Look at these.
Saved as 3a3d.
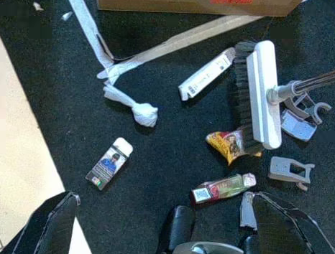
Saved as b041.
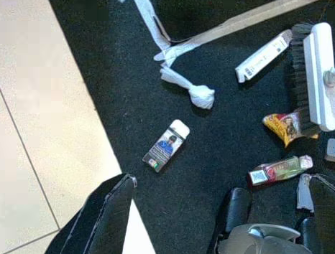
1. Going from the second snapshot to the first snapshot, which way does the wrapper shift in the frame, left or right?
left
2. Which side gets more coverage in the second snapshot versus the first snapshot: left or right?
left
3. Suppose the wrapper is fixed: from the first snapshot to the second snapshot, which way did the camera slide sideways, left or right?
left
